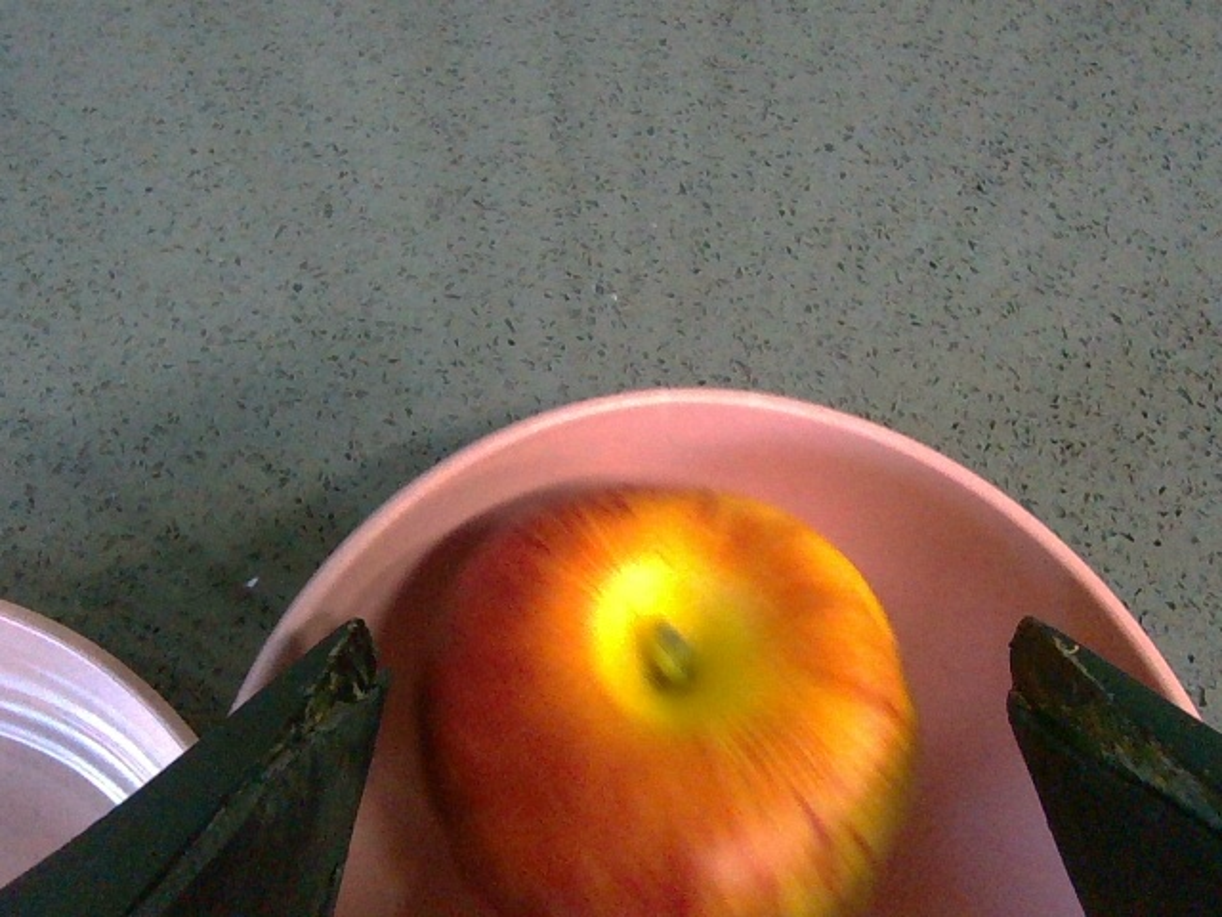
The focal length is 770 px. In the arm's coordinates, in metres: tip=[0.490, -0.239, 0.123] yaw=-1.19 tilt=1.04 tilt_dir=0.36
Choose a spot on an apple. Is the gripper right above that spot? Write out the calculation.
Apple: at (657, 736)
Going straight down, the gripper lands at: (677, 629)
Error right in the picture ≈ -0.004 m
Error up in the picture ≈ -0.015 m
Picture right, in the arm's axes = (cos(yaw), sin(yaw)) = (cos(-1.19), sin(-1.19)) = (0.372, -0.928)
Picture up, in the arm's axes = (-sin(yaw), cos(yaw)) = (0.928, 0.372)
Move = error right × picture right + error up × picture up = -0.004 × (0.372, -0.928) + (-0.015) × (0.928, 0.372) = (-0.015, -0.002) m
New position = tip + move = (0.490, -0.239) + (-0.015, -0.002) = (0.475, -0.241) m
Distance to move = √((-0.015)² + (-0.002)²) = 0.015 m
Lined up (within 0.02 m)? 0.015 < 0.02, so yes
